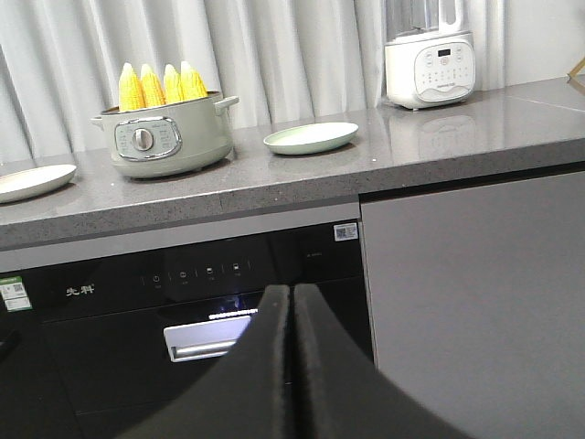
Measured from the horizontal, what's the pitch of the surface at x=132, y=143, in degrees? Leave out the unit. 84
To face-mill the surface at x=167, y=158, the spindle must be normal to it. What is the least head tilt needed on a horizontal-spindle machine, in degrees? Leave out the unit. 12
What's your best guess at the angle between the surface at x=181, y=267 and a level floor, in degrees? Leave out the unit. 90
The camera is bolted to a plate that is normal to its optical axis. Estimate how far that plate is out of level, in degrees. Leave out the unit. 68
